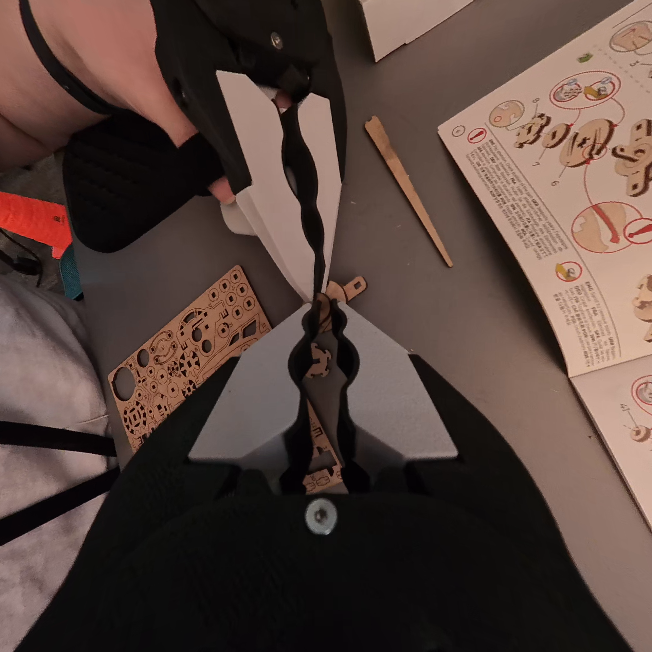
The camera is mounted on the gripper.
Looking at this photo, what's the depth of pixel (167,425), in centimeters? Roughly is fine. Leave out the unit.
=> 7
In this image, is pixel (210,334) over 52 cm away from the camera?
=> no
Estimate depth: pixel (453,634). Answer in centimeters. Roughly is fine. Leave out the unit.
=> 4
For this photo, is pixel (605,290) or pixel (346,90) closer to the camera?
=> pixel (605,290)
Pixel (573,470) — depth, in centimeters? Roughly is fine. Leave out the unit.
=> 13
